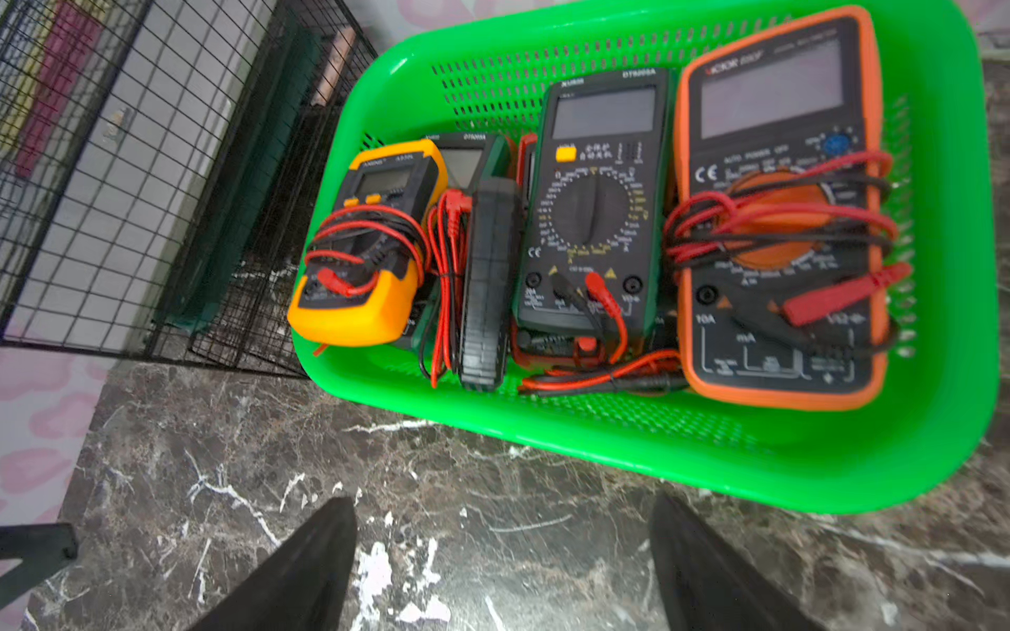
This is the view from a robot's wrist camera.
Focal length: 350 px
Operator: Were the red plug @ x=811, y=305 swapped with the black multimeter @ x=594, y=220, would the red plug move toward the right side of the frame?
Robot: no
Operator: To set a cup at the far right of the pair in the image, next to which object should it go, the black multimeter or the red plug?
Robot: the red plug
